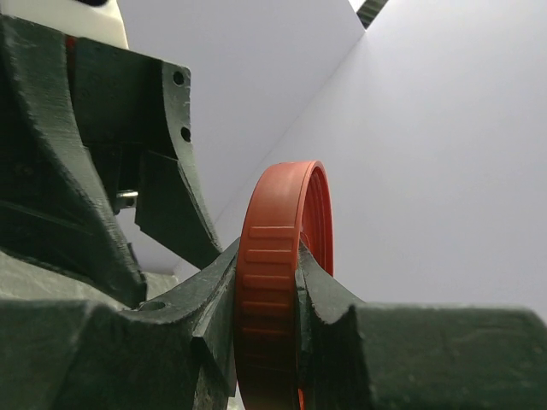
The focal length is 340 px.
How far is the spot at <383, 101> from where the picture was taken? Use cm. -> The camera is 79.3 cm from the spot at <383, 101>.
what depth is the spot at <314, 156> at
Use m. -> The depth is 0.875 m.
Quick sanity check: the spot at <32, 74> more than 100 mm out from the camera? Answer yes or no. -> yes
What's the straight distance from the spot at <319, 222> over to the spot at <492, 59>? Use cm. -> The distance is about 68.3 cm.
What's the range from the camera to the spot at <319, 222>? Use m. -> Roughly 0.201 m from the viewpoint.
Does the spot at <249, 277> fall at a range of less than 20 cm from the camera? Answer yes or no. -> yes
